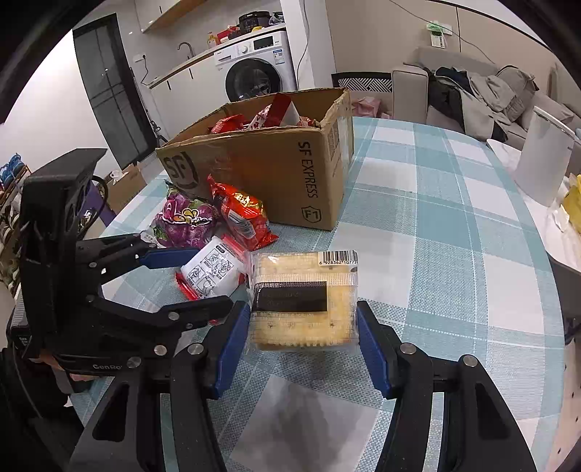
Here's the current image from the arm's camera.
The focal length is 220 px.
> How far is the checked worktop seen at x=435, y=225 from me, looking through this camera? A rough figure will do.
206 millimetres
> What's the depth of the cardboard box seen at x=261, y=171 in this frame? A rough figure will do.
185 millimetres
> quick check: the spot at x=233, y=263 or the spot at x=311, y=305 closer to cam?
the spot at x=311, y=305
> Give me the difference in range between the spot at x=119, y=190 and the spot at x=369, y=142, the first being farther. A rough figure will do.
758 millimetres
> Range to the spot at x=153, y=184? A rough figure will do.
398 millimetres
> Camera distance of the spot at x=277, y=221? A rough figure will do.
236 millimetres
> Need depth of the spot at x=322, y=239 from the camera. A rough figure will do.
217 millimetres
